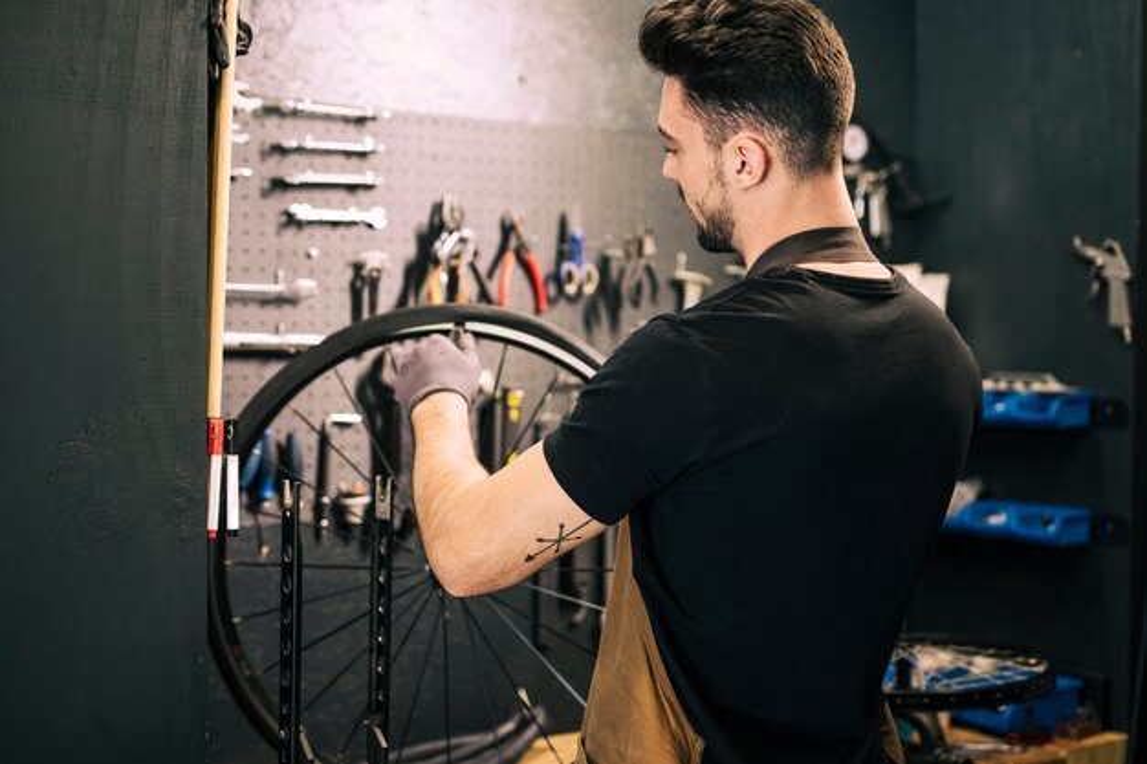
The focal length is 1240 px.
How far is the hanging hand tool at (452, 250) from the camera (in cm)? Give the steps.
Edge pixels: (450, 195), (436, 305)
Actual size across the line of sight ≈ 31.4 cm
Size in pixels = √((450 - 436)² + (305 - 195)²) = 111 px
Depth = focal length · actual size / size in pixels = 1240 · 31.4 / 111 = 350.8 cm
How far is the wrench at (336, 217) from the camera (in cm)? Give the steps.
Edge pixels: (283, 213), (388, 218)
Actual size across the line of sight ≈ 29.1 cm
Size in pixels = √((388 - 283)² + (218 - 213)²) = 105 px
Depth = focal length · actual size / size in pixels = 1240 · 29.1 / 105 = 343.7 cm
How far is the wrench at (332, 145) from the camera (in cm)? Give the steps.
Edge pixels: (266, 145), (384, 146)
Actual size across the line of sight ≈ 32.8 cm
Size in pixels = √((384 - 266)² + (146 - 145)²) = 118 px
Depth = focal length · actual size / size in pixels = 1240 · 32.8 / 118 = 344.7 cm
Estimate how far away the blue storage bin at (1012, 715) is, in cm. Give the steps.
Edge pixels: (956, 725), (1082, 681)
Actual size across the line of sight ≈ 40.4 cm
Size in pixels = √((1082 - 956)² + (725 - 681)²) = 133 px
Depth = focal length · actual size / size in pixels = 1240 · 40.4 / 133 = 376.7 cm
